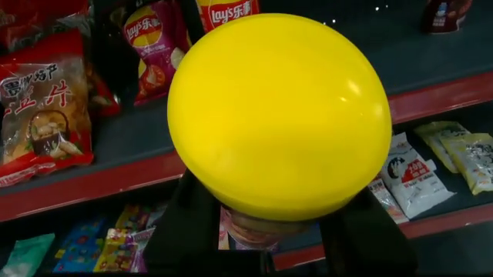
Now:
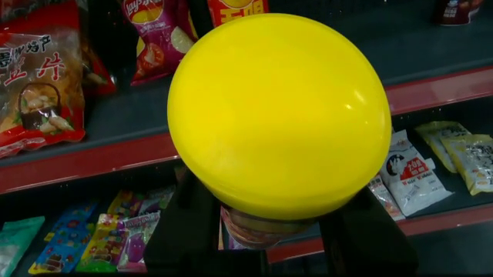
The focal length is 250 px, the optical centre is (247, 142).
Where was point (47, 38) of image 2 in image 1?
[53, 67]
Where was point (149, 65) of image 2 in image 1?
[150, 85]
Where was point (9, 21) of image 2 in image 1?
[16, 51]
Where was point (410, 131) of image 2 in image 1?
[410, 132]
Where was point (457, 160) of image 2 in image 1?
[458, 160]
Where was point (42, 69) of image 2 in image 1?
[50, 97]
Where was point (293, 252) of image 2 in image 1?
[300, 259]
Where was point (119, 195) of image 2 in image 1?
[125, 208]
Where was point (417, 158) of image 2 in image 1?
[418, 160]
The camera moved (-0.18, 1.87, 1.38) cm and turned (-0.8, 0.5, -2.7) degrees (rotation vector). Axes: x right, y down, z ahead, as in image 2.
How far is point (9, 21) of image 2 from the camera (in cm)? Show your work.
In image 1: (16, 51)
Lens distortion: small
Corrected for the turn = (16, 51) rotated by (0.8, -0.5, 2.7) degrees = (15, 35)
Parallax in y = 35 - 21 = 14 px
Pixels from centre = 35 - 142 = -107 px
Depth = (focal length · move down - pixels from centre · move ahead) / parallax = (250 · 1.87 - (-107) · 1.38) / 14 = (467.5 - (-147.66)) / 14 = 615.16 / 14 = 43.9 cm
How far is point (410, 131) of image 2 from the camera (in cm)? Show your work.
In image 1: (410, 132)
Lens distortion: small
Corrected for the turn = (410, 132) rotated by (0.8, -0.5, 2.7) degrees = (407, 136)
Parallax in y = 136 - 131 = 5 px, too small to triangulate
Estimated depth ≈ 75.9 cm
